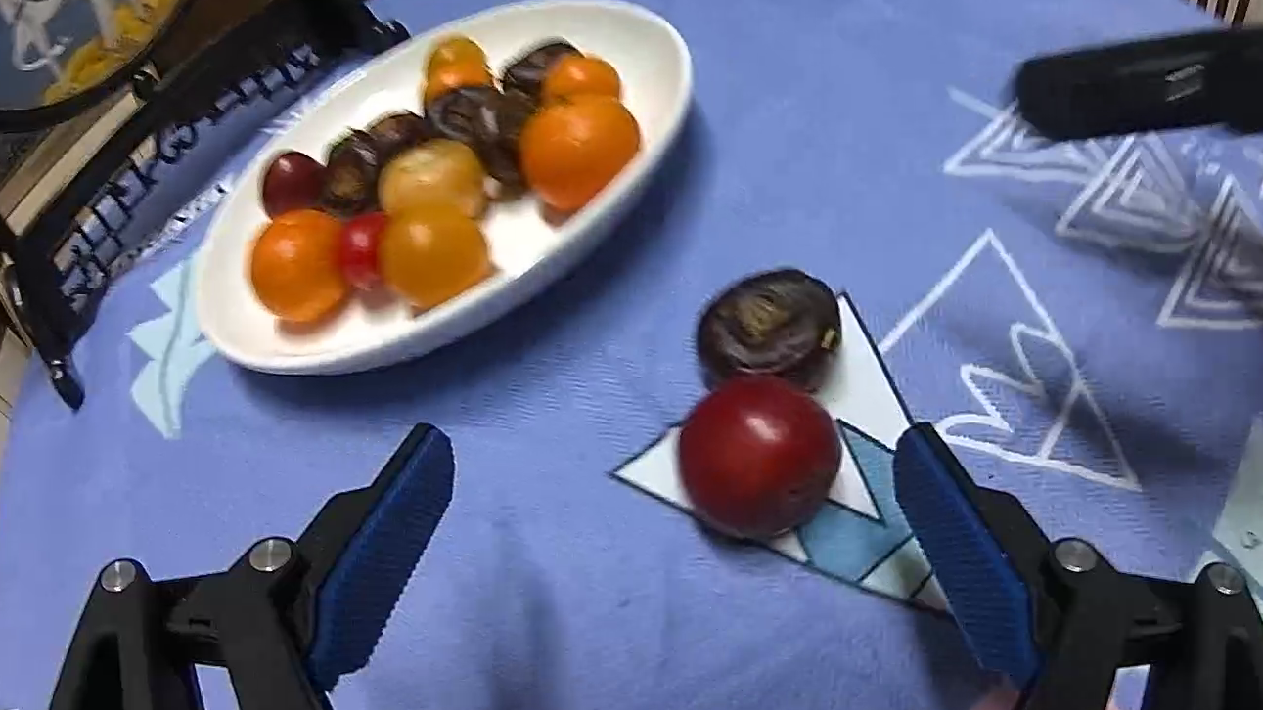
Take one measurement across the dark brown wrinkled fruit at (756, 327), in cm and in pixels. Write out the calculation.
Physical size ≈ 4.1 cm
Edge pixels: (697, 324), (841, 332)
Size in the image = √((841 − 697)² + (332 − 324)²) = 144 px
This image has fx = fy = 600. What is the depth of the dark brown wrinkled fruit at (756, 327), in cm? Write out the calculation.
Distance from the camera = focal length × physical size / size in the image = 600 × 4.1 / 144 = 17.1 cm
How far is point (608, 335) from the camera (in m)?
0.196
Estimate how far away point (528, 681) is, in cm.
12.4
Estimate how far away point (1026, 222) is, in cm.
19.2
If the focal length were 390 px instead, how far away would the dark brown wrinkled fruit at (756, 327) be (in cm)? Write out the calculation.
Distance from the camera = focal length × physical size / size in the image = 390 × 4.1 / 144 = 11.1 cm
